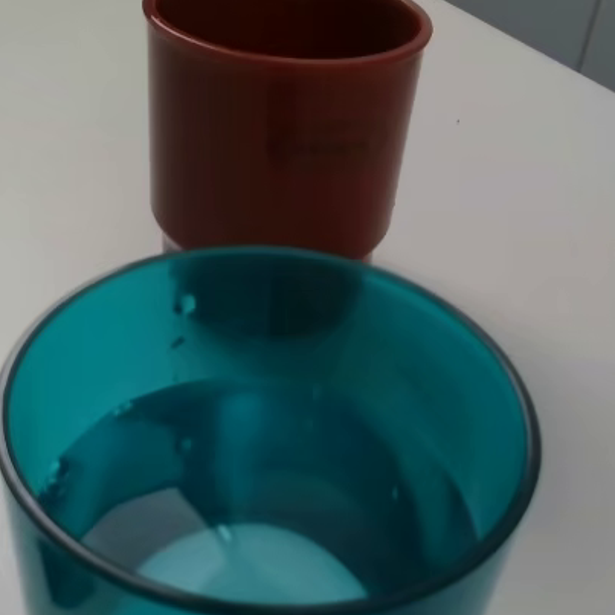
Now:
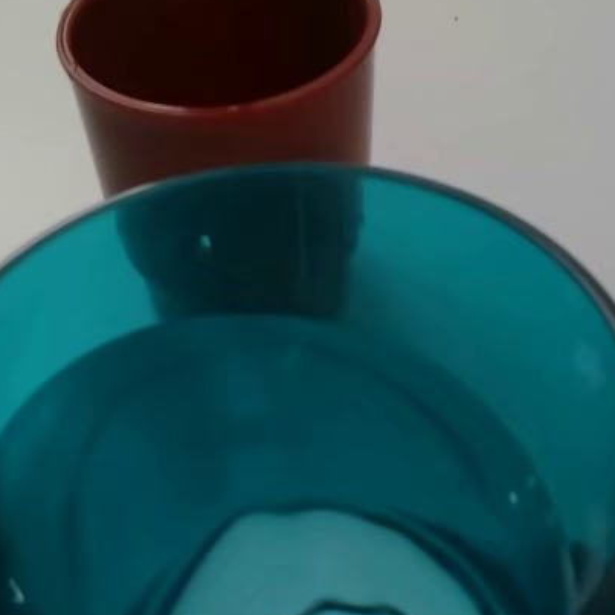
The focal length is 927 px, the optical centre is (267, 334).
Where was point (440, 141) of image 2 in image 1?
[454, 202]
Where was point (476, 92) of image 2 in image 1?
[488, 170]
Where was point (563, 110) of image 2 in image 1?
[566, 193]
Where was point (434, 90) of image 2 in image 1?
[449, 164]
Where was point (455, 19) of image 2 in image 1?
[468, 116]
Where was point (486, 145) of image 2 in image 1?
[496, 210]
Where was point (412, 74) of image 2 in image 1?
[429, 150]
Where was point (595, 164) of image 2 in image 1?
[597, 235]
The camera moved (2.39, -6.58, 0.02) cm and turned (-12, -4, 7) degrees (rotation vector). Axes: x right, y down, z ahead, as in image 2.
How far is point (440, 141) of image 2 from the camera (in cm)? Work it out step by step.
Match in image 1: (454, 202)
Lens distortion: small
Corrected for the turn = (454, 202) rotated by (12, 4, -7) degrees = (504, -37)
Disparity in y = -37 - 141 = -178 px
Pixels from centre = -37 - 334 = -371 px
Depth = (focal length × move down - pixels from centre × move ahead) / disparity = (927 × (-6.58) - (-371) × 0.02) / (-178) = (-6099.66 - (-7.42)) / (-178) = -6092.24 / (-178) = 34.2 cm
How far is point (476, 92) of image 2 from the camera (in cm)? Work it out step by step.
Match in image 1: (488, 170)
Lens distortion: small
Corrected for the turn = (488, 170) rotated by (12, 4, -7) degrees = (539, -79)
Disparity in y = -79 - 92 = -171 px
Pixels from centre = -79 - 334 = -413 px
Depth = (focal length × move down - pixels from centre × move ahead) / disparity = (927 × (-6.58) - (-413) × 0.02) / (-171) = (-6099.66 - (-8.26)) / (-171) = -6091.4 / (-171) = 35.6 cm
